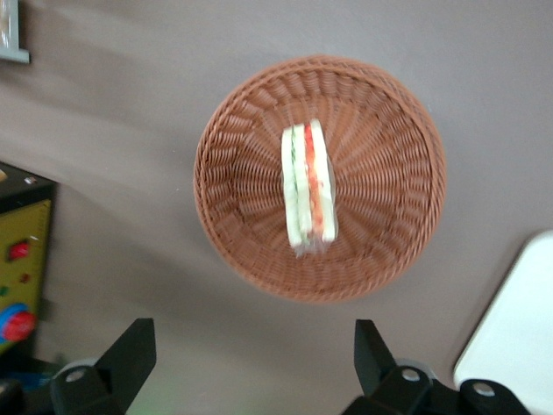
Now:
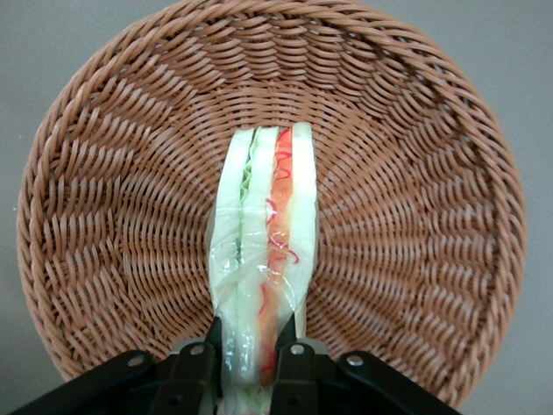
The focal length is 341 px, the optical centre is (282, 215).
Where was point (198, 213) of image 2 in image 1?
[273, 174]
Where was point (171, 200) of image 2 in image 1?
[259, 170]
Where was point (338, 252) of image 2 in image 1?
[352, 182]
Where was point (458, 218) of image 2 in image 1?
[413, 152]
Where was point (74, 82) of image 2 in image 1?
[211, 122]
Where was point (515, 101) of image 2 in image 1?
[444, 78]
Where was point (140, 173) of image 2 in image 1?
[241, 158]
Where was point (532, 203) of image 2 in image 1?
[463, 136]
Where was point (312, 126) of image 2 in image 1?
[328, 117]
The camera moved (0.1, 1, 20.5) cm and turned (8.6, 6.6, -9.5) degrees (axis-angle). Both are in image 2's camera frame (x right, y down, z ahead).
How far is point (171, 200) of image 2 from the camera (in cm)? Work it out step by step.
Match in image 1: (259, 170)
Lens distortion: small
Corrected for the turn = (259, 170) rotated by (-8.6, -6.6, 9.5) degrees = (223, 215)
Disparity in x = 223 - 171 = 52 px
Pixels from centre = 223 - 282 = -59 px
Depth = (focal length * move right - pixels from centre * move ahead) / disparity = (341 * 0.1 - (-59) * 20.5) / 52 = (34.1 - (-1209.5)) / 52 = 1243.6 / 52 = 23.9 cm
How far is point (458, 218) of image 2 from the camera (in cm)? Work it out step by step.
Match in image 1: (413, 152)
Lens distortion: small
Corrected for the turn = (413, 152) rotated by (-8.6, -6.6, 9.5) degrees = (372, 223)
Disparity in x = 372 - 458 = -86 px
Pixels from centre = 372 - 282 = 90 px
Depth = (focal length * move right - pixels from centre * move ahead) / disparity = (341 * 0.1 - 90 * 20.5) / (-86) = (34.1 - 1845) / (-86) = -1810.9 / (-86) = 21.1 cm
